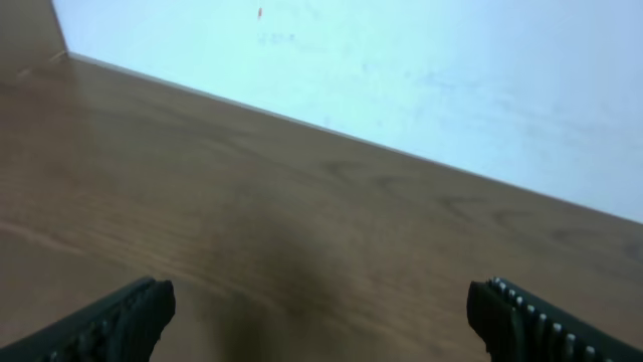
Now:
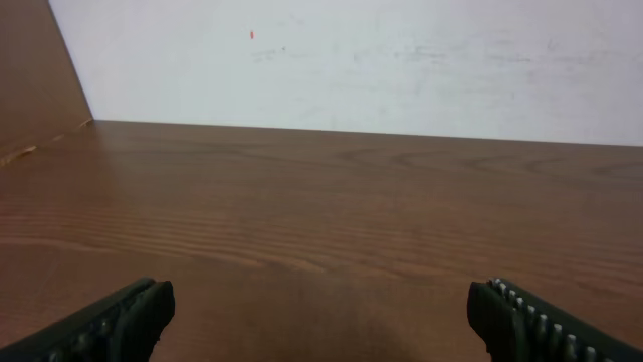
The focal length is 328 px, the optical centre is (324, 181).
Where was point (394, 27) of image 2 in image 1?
[413, 47]
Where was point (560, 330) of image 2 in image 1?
on the gripper
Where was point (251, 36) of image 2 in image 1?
[259, 14]
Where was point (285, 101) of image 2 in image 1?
[282, 88]
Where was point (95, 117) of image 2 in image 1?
[70, 49]
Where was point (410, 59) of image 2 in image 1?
[420, 83]
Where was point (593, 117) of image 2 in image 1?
[572, 178]
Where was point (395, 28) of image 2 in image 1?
[413, 48]
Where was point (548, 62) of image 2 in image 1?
[550, 121]
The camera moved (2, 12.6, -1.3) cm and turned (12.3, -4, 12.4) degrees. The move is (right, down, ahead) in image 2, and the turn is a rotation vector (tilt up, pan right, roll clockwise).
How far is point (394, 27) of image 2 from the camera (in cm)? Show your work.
Same point in image 1: (413, 47)
Lens distortion: small
With the camera's turn undone = (413, 47) rotated by (-12.3, 4, -12.4) degrees = (409, 104)
Shift in y = 104 - 27 = 77 px
Pixels from centre = 104 - 181 = -77 px
Depth = (focal length · move down - pixels from centre · move ahead) / shift = (328 · 12.6 - (-77) · (-1.3)) / 77 = (4132.8 - 100.1) / 77 = 4032.7 / 77 = 52.4 cm
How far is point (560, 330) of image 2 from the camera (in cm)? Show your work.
Same point in image 1: it moves with the camera, so can't triangulate
Depth ≈ 6.5 cm
